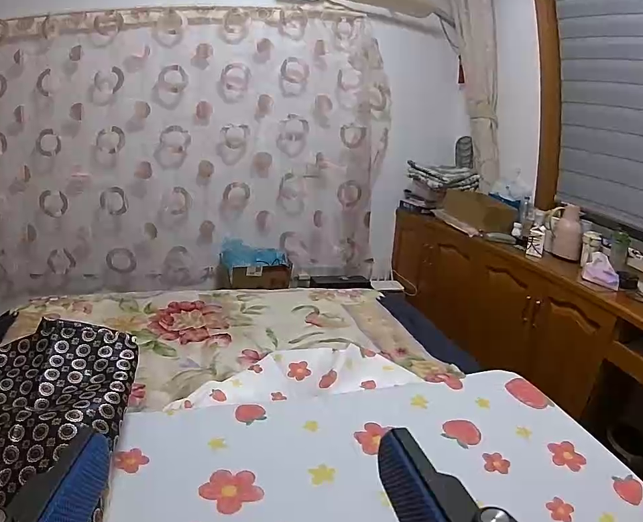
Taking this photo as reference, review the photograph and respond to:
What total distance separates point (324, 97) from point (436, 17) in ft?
3.249

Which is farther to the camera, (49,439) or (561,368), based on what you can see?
(561,368)

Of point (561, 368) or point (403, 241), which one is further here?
point (403, 241)

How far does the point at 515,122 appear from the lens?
2.012 meters

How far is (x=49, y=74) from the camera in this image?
155.6 cm

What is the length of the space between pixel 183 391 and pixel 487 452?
0.693m

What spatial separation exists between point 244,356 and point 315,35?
1.767 meters

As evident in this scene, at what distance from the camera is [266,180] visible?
2.134 meters

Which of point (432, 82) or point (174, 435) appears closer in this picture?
point (174, 435)

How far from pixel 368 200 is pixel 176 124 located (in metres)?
1.125

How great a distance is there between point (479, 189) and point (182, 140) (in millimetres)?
1598

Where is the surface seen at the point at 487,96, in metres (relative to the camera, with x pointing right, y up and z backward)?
(0.972, 0.953, -2.103)

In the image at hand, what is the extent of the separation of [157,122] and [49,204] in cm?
67.6

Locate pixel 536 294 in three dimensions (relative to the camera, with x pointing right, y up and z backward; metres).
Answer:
(0.867, -0.097, -1.495)

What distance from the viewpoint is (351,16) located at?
6.696 feet

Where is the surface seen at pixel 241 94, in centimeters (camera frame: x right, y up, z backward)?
(-36.7, 86.2, -196.6)

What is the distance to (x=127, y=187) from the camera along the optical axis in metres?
1.872

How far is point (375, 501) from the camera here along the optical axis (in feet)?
1.040

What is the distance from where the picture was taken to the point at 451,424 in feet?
1.425

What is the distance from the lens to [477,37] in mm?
2014

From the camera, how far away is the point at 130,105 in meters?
1.771

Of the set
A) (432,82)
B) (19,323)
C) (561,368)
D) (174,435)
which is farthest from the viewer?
(432,82)

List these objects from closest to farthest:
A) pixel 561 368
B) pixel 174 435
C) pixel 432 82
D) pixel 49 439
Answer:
pixel 49 439 → pixel 174 435 → pixel 561 368 → pixel 432 82
